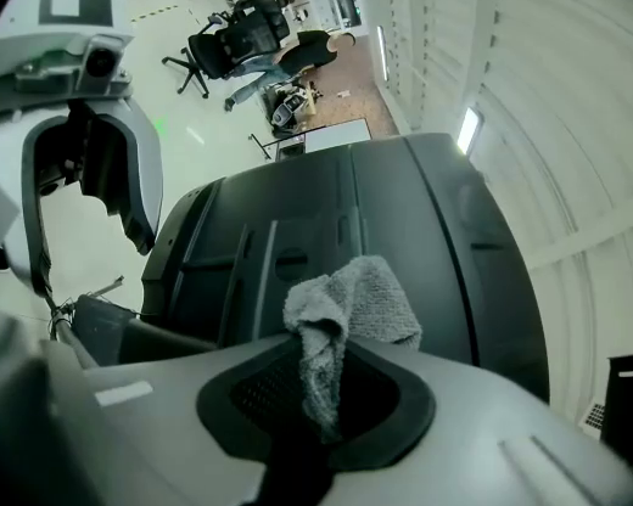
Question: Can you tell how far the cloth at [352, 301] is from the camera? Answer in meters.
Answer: Looking through the camera, the cloth at [352, 301] is about 0.105 m away.

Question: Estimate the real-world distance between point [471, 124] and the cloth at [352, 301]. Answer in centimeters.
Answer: Between point [471, 124] and the cloth at [352, 301], the distance is 183.5 cm.

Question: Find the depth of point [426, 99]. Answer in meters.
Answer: Seen from the camera, point [426, 99] lies at a depth of 2.169 m.

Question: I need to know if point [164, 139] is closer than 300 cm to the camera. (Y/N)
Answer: Y

